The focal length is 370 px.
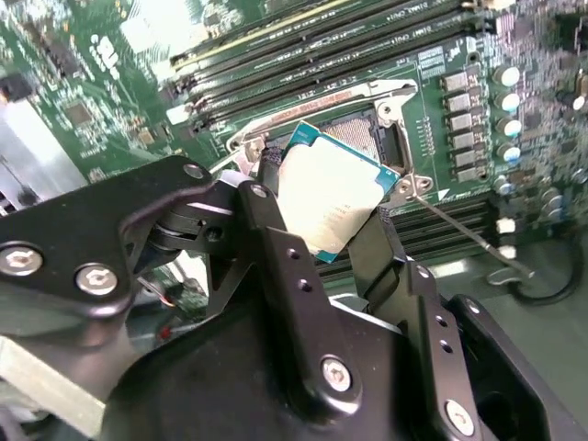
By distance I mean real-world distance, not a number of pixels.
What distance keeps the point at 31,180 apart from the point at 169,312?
0.136m

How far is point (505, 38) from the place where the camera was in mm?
165

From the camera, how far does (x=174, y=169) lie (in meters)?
0.103

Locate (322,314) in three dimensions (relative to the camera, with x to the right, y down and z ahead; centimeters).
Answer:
(0.6, 2.0, 7.4)

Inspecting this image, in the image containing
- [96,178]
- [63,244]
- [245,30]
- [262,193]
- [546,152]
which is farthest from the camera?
[96,178]

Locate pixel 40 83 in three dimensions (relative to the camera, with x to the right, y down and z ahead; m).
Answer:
(-0.131, -0.070, 0.187)

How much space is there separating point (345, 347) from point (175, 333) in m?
0.236

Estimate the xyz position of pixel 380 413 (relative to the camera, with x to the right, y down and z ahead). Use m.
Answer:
(0.017, 0.037, 0.069)

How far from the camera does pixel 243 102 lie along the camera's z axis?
184 mm

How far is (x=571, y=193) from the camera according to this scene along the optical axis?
20.7 cm

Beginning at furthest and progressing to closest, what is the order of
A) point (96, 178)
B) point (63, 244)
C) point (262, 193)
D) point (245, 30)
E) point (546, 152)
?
point (96, 178), point (546, 152), point (245, 30), point (262, 193), point (63, 244)

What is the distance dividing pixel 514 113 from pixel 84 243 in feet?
0.654

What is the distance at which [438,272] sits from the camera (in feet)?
0.790

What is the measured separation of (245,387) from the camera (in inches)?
2.40

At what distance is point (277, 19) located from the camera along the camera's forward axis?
164 mm

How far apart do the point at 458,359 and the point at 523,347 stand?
0.128 m

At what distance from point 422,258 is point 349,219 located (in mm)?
102

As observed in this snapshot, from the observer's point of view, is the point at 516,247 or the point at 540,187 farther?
the point at 516,247

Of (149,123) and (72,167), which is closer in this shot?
(149,123)

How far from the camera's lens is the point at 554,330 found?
0.598ft

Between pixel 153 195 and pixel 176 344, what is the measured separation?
4.0 cm

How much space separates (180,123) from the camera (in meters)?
0.195

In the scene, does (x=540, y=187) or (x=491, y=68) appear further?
(x=540, y=187)
